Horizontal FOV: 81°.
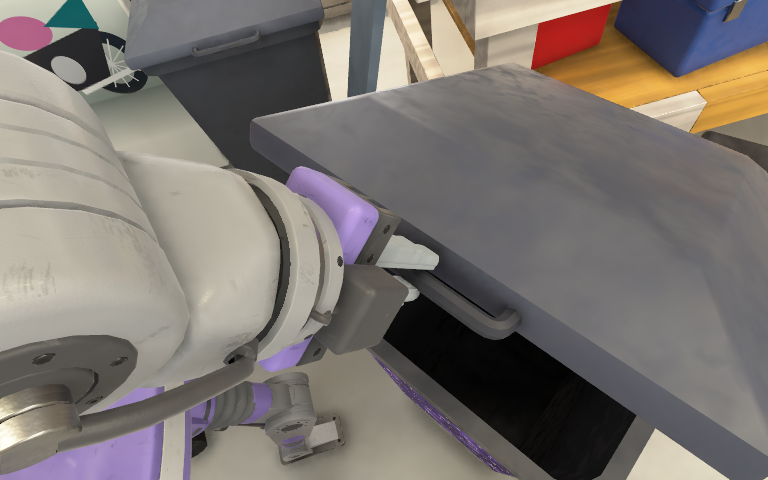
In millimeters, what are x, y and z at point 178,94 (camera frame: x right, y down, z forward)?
(-500, -354, 1093)

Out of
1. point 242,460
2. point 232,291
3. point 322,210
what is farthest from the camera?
point 242,460

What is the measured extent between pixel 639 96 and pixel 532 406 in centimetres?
82.6

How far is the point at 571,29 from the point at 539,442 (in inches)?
37.88

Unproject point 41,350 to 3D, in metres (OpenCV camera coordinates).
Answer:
(-0.058, 0.019, 0.076)

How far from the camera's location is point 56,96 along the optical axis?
0.101m

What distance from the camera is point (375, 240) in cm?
19.7

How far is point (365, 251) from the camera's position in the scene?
0.641 ft

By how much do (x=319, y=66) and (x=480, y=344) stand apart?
87.4 cm

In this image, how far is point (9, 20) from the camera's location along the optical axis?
1163mm

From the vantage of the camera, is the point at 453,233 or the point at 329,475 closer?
the point at 453,233

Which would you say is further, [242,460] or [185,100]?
[242,460]

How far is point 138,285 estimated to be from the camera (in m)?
0.083

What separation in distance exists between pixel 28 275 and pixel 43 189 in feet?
0.063

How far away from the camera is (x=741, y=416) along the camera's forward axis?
0.241m

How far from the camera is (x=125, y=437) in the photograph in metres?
0.444

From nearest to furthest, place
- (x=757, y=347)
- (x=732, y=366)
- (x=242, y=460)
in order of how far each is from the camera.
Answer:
(x=732, y=366), (x=757, y=347), (x=242, y=460)

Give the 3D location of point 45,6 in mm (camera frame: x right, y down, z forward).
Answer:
(-870, -600, 1156)

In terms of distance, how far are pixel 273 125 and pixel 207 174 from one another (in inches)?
11.27

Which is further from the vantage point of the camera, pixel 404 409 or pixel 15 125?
pixel 404 409

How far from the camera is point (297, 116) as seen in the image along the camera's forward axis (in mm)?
409

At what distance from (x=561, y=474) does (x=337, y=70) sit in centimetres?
185.5

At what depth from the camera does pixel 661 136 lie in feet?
1.561
